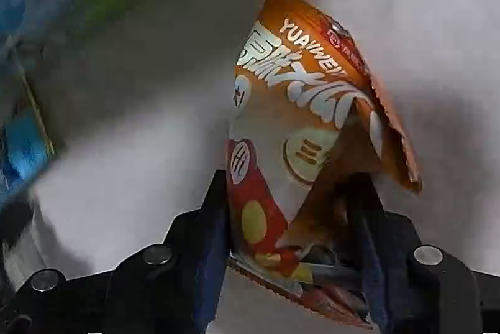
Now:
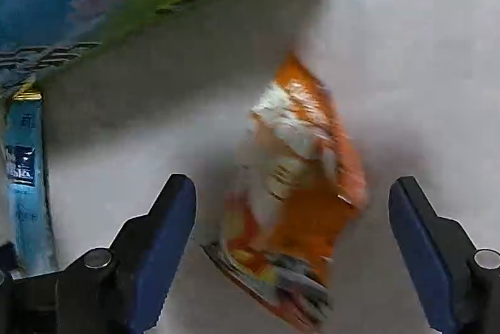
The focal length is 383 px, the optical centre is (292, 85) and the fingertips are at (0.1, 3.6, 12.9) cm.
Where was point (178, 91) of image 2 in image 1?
[175, 70]
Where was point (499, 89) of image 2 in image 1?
out of view
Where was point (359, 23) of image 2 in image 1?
out of view
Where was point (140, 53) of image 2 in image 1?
[127, 35]
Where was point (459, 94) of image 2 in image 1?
out of view
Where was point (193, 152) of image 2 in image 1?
[201, 137]
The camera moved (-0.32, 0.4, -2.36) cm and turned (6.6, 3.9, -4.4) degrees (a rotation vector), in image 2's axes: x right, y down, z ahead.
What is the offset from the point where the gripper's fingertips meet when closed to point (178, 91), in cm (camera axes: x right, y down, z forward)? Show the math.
Match in image 1: (175, 70)
Lens distortion: small
Without the rotation = (175, 70) rotated by (-6.6, -3.9, 4.4) degrees = (146, 104)
Disparity in x = 146 − 178 = -32 px
Pixels from centre = 146 − 292 = -146 px
Depth = (focal length × move right − pixels from centre × move ahead) ÷ disparity = (383 × (-0.32) − (-146) × (-2.36)) ÷ (-32) = (-122.56 − 344.56) ÷ (-32) = -467.12 ÷ (-32) = 14.6 cm
Right of the camera ≈ -4.5 cm
Down from the camera ≈ 0.2 cm
From the fingertips = (right, down, depth) − fingertips = (-4.5, 0.2, 14.6) − (0.1, 3.6, 12.9) = (-4.6, -3.4, 1.7) cm
Is that point where the fingertips would close? no
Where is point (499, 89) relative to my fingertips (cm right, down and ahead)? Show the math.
Match in image 1: out of view, so can't triangulate
Estimated depth ≈ 13.4 cm
Right of the camera ≈ 8.1 cm
Down from the camera ≈ 0.2 cm
From the fingertips = (right, down, depth) − fingertips = (8.1, 0.2, 13.4) − (0.1, 3.6, 12.9) = (8.0, -3.4, 0.5) cm
Is that point where the fingertips would close? no
